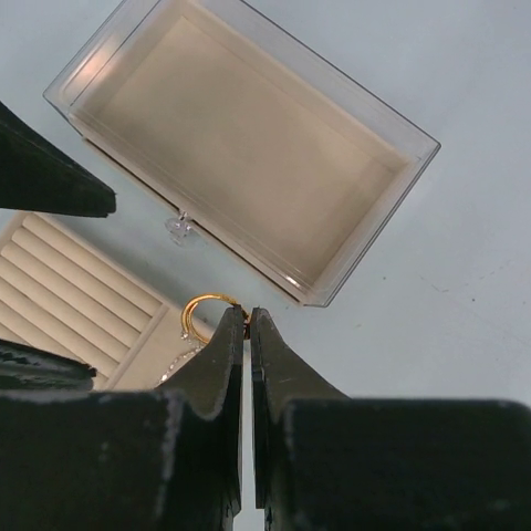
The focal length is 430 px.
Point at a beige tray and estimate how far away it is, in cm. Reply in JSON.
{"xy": [43, 290], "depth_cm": 36.3}
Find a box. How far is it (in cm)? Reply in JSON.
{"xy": [289, 165], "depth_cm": 34.6}
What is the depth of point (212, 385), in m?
0.08
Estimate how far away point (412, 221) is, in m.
0.39
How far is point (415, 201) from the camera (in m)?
0.39
